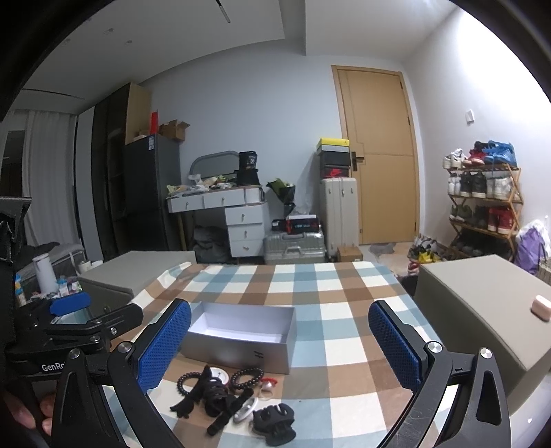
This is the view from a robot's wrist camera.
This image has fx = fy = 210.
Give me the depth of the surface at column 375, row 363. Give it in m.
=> About 0.262 meters
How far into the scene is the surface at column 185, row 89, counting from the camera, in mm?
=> About 2001 millimeters
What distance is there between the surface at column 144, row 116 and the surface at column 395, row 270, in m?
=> About 3.301 meters
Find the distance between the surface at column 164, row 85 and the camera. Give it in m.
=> About 1.999 meters
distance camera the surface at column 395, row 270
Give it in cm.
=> About 153.7 centimeters
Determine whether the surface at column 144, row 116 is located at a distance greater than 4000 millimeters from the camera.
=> No
